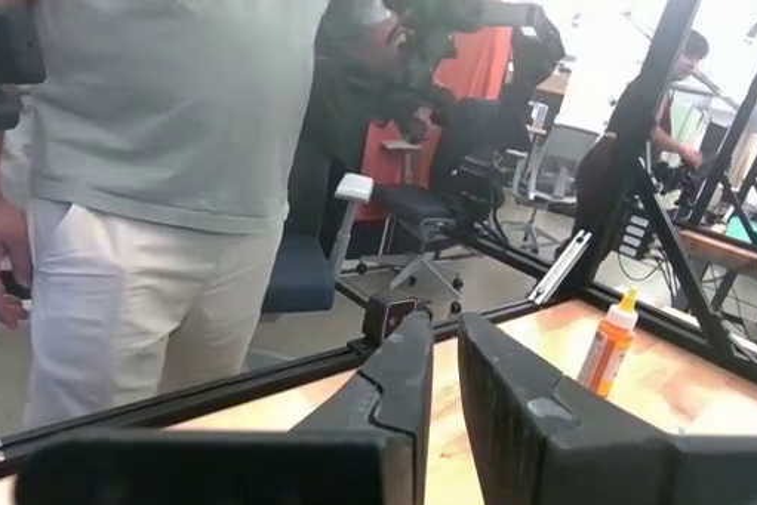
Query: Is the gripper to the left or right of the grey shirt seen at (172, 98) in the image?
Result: right
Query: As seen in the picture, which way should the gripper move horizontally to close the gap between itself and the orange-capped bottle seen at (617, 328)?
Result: right
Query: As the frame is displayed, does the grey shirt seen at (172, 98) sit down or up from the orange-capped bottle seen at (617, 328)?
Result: up
